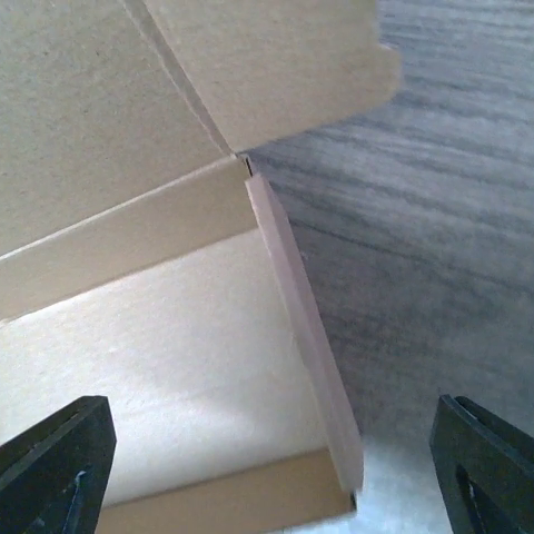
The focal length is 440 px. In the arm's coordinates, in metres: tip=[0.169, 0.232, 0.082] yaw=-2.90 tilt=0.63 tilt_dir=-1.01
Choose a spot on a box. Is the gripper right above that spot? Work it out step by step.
Box: pixel (104, 249)
Where the gripper would land: (314, 386)
Gap right in the image ~ -0.067 m
Gap up in the image ~ 0.049 m
Image right, in the arm's axes = (cos(yaw), sin(yaw)) = (cos(-2.90), sin(-2.90)) = (-0.971, -0.239)
Image up, in the arm's axes = (-sin(yaw), cos(yaw)) = (0.239, -0.971)
Move = gap right * image right + gap up * image up = -0.067 * (-0.971, -0.239) + 0.049 * (0.239, -0.971) = (0.077, -0.032) m
Target = tip + move = (0.169, 0.232) + (0.077, -0.032) = (0.246, 0.200) m
Distance to move = sqrt(0.077**2 + (-0.032)**2) = 0.083 m
Lined up (within 0.02 m)? 0.083 >= 0.02, so no
